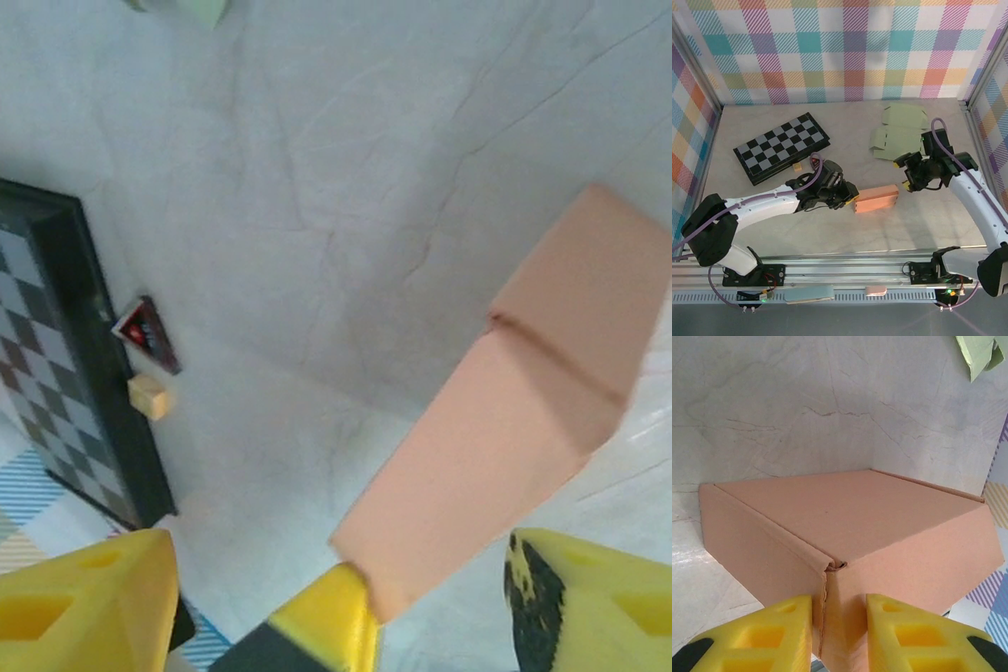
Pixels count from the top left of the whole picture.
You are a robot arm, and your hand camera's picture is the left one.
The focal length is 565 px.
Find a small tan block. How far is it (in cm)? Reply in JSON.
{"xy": [149, 397], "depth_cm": 46.9}
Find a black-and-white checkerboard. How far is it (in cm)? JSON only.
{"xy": [35, 331], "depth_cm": 46.7}
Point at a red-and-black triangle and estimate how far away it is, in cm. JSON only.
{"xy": [145, 333], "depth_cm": 43.1}
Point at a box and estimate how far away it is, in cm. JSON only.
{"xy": [523, 416], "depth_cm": 14.2}
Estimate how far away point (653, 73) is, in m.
0.180
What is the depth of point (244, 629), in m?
0.676
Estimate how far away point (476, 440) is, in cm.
15.5
